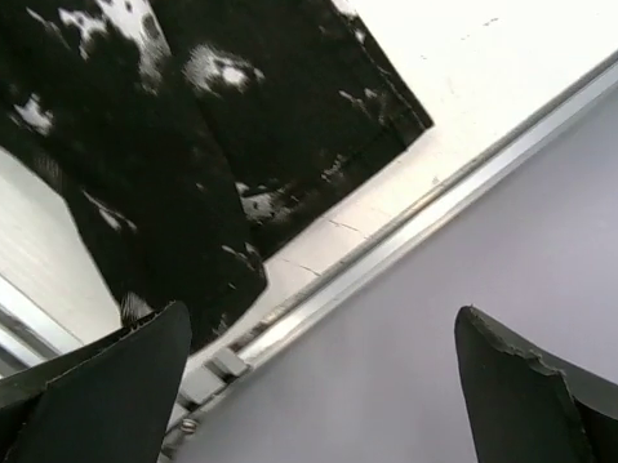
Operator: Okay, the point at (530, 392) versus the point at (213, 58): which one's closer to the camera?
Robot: point at (530, 392)
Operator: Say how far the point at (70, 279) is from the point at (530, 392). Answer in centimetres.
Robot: 23.2
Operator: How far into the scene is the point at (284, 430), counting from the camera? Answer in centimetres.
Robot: 28.8
